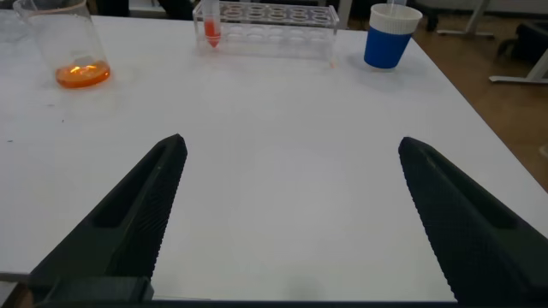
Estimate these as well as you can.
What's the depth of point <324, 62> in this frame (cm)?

50.0

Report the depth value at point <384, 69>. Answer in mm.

489

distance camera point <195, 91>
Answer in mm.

415

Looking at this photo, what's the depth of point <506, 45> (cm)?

243.0

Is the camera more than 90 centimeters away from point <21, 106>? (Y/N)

N

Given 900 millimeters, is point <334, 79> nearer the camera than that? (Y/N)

Y

